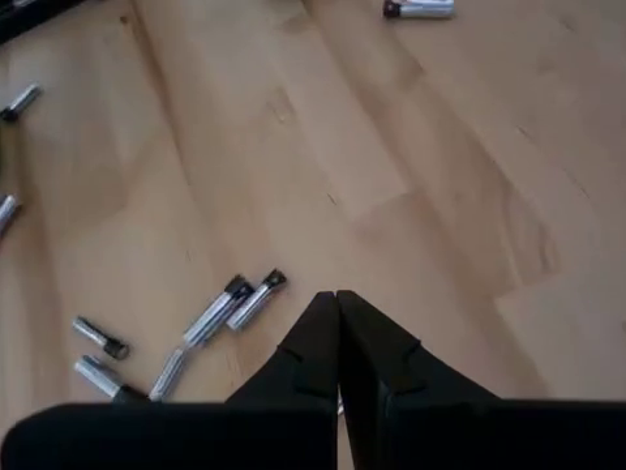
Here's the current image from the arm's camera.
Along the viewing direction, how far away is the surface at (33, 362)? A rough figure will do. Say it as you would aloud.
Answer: twenty-six centimetres
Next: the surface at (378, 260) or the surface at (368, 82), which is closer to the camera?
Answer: the surface at (378, 260)
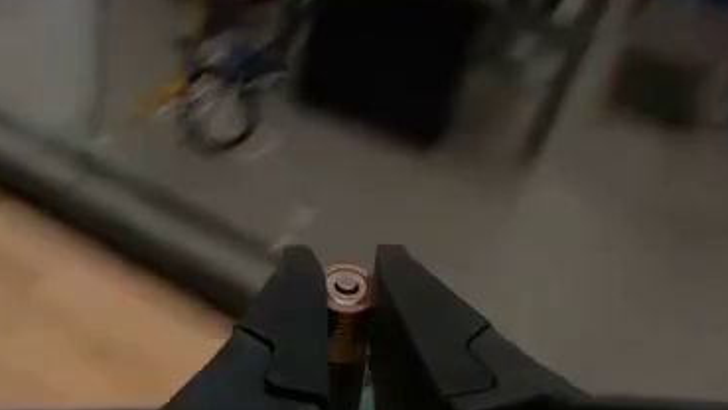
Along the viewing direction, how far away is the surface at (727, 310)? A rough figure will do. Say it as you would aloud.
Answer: two hundred eleven centimetres
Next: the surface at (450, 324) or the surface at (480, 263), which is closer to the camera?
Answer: the surface at (450, 324)
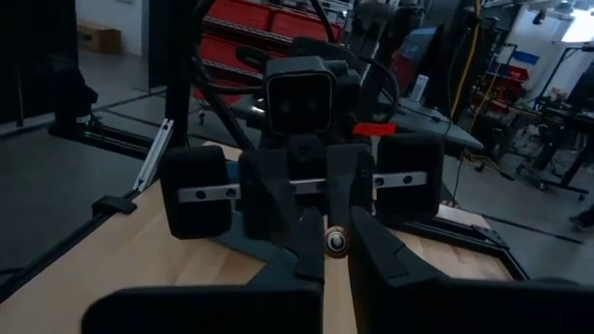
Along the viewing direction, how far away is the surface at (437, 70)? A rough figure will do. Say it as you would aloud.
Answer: one hundred eleven centimetres
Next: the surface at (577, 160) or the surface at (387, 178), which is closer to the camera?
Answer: the surface at (387, 178)
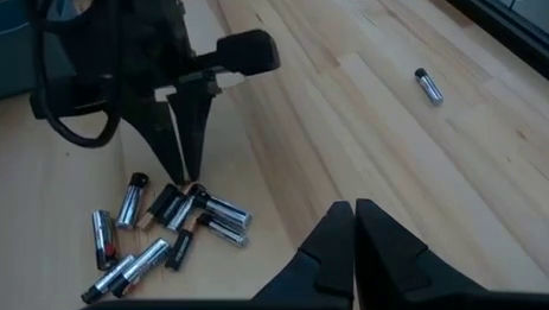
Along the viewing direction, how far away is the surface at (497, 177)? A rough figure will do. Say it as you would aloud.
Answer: twenty-nine centimetres
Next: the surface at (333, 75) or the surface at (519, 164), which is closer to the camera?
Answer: the surface at (519, 164)
